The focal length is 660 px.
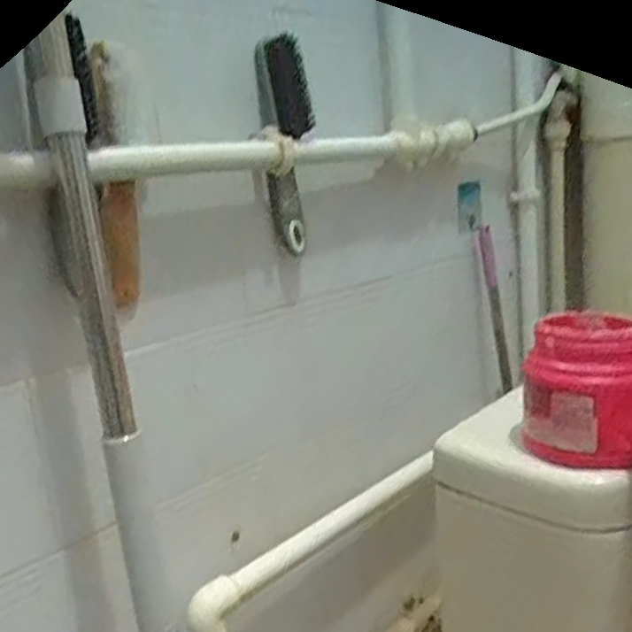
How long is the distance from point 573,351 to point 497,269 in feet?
1.671

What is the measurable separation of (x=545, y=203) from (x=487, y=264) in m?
0.195

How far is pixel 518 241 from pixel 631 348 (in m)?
0.566

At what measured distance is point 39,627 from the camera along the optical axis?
1.789ft

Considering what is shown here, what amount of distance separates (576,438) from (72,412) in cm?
41.0

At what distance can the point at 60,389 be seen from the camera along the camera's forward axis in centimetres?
53.5

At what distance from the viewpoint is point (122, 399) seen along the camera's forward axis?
502 millimetres

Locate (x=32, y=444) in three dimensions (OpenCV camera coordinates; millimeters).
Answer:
(-229, 104, 529)

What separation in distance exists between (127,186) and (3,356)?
16.6 cm

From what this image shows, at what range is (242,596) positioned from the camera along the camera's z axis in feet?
2.031

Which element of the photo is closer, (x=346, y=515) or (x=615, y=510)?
(x=615, y=510)

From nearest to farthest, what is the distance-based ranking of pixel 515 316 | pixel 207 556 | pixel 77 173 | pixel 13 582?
1. pixel 77 173
2. pixel 13 582
3. pixel 207 556
4. pixel 515 316

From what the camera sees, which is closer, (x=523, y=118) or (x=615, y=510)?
(x=615, y=510)

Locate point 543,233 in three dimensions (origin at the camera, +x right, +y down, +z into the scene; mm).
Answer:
(372, -136, 1075)

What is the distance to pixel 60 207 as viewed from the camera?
475mm

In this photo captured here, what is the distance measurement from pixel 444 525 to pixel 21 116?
50.8 cm

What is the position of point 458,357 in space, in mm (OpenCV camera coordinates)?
(225, 65, 1030)

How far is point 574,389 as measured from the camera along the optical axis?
19.90 inches

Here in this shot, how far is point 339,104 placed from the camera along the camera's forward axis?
2.744 ft

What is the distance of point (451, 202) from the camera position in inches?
37.26

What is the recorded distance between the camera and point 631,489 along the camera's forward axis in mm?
502

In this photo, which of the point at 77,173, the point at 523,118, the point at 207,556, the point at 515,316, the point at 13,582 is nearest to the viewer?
the point at 77,173

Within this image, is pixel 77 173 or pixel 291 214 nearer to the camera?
pixel 77 173
